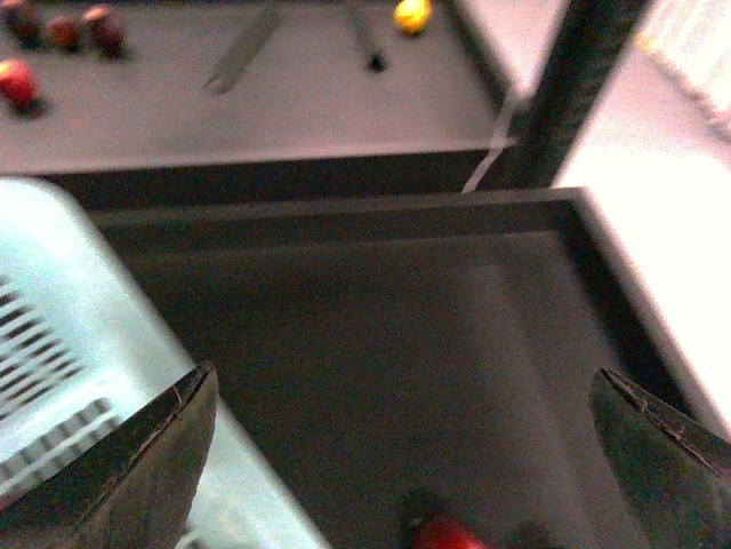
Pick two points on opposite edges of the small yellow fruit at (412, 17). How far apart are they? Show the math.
Real size ≈ 8.2 cm
Edges: (394, 17), (430, 17)
Size in pixels = 430 - 394 = 36 px
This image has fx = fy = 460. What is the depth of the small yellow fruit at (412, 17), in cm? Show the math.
Distance from the camera = focal length * real size / size in pixels = 460 * 8.2 / 36 = 104.8 cm
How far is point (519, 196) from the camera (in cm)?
66.8
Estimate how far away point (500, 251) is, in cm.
68.7
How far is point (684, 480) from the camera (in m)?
0.072
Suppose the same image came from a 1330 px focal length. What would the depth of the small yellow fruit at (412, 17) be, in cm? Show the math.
Distance from the camera = focal length * real size / size in pixels = 1330 * 8.2 / 36 = 302.9 cm
